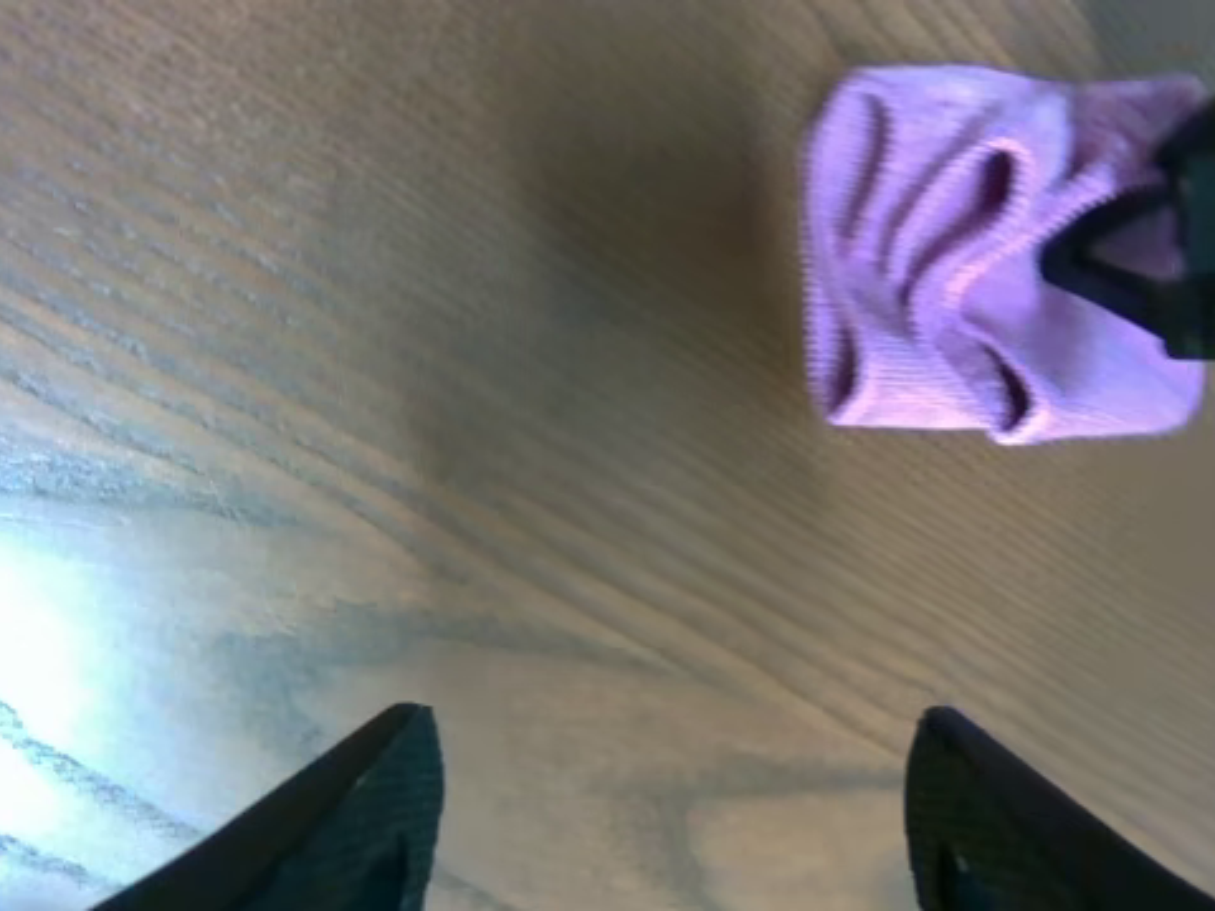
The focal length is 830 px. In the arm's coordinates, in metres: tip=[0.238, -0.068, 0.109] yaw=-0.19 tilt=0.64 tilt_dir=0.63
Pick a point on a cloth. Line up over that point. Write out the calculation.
Cloth: pixel (968, 155)
Where the gripper would land: (439, 586)
Offset right in the picture ≈ 0.143 m
Offset up in the picture ≈ 0.121 m
Picture right, in the arm's axes = (cos(yaw), sin(yaw)) = (cos(-0.19), sin(-0.19)) = (0.982, -0.189)
Picture up, in the arm's axes = (-sin(yaw), cos(yaw)) = (0.189, 0.982)
Move = offset right · picture right + offset up · picture up = 0.143 · (0.982, -0.189) + 0.121 · (0.189, 0.982) = (0.163, 0.092) m
New position = tip + move = (0.238, -0.068) + (0.163, 0.092) = (0.401, 0.024) m
Length of the move = √(0.163² + 0.092²) = 0.187 m
Lined up to begin with (within 0.02 m)? 0.187 ≥ 0.02, so no
